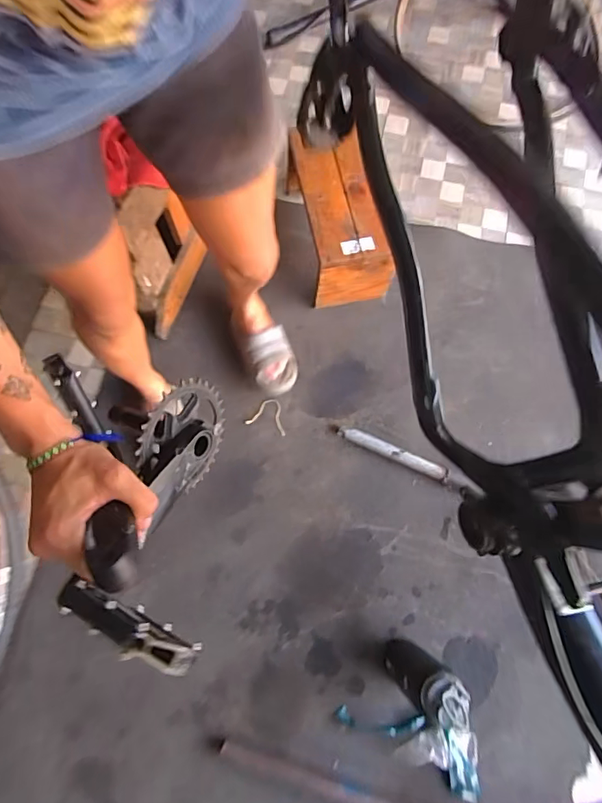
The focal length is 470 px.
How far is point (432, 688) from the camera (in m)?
0.85
